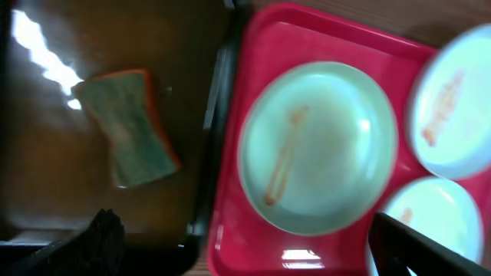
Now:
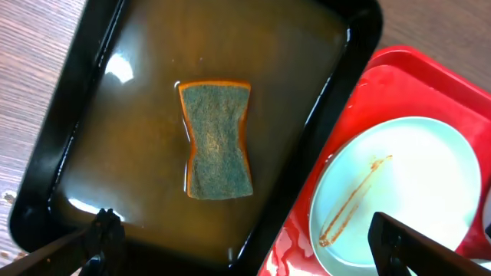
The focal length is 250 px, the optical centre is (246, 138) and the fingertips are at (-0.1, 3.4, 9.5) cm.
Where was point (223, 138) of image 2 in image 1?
[132, 125]
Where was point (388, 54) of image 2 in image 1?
[273, 12]
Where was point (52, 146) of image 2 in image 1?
out of view
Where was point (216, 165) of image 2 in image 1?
[132, 152]
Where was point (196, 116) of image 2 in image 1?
[97, 110]
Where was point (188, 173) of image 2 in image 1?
[110, 166]
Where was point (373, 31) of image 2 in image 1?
out of view
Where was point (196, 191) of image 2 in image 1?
[120, 180]
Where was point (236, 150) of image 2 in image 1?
[150, 133]
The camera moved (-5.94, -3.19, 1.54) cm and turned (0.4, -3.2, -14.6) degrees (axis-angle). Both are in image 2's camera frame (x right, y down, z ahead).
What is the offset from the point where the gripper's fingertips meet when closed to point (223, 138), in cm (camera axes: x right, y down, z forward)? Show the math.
Match in image 1: (132, 125)
Lens distortion: small
Corrected for the turn = (132, 125) rotated by (-0.4, 3.2, 14.6) degrees = (155, 101)
Disparity in x = 155 - 223 = -68 px
Pixels from centre = 155 - 246 = -91 px
Depth = (focal length · move right - pixels from centre · move ahead) / disparity = (250 · (-5.94) - (-91) · 1.54) / (-68) = (-1485 - (-140.14)) / (-68) = -1344.86 / (-68) = 19.8 cm
Right of the camera = (x - centre x) · depth / focal length = (223 - 246) · 19.8 / 250 = -1.8 cm
Down from the camera = (y - centre y) · depth / focal length = (138 - 138) · 19.8 / 250 = 0.0 cm
From the fingertips = (right, down, depth) - fingertips = (-1.8, 0.0, 19.8) - (-0.1, 3.4, 9.5) = (-1.7, -3.4, 10.3) cm
Would the fingertips close on that exact spot? no
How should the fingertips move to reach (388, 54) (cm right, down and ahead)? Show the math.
Match in image 1: (273, 12)
Lens distortion: small
Corrected for the turn = (273, 12) rotated by (-0.4, 3.2, 14.6) degrees = (318, 25)
Disparity in x = 318 - 388 = -70 px
Pixels from centre = 318 - 246 = 72 px
Depth = (focal length · move right - pixels from centre · move ahead) / disparity = (250 · (-5.94) - 72 · 1.54) / (-70) = (-1485 - 110.88) / (-70) = -1595.88 / (-70) = 22.8 cm
Right of the camera ≈ 13.2 cm
Down from the camera ≈ -7.8 cm
From the fingertips = (right, down, depth) - fingertips = (13.2, -7.8, 22.8) - (-0.1, 3.4, 9.5) = (13.3, -11.2, 13.3) cm
Would the fingertips close on that exact spot? no
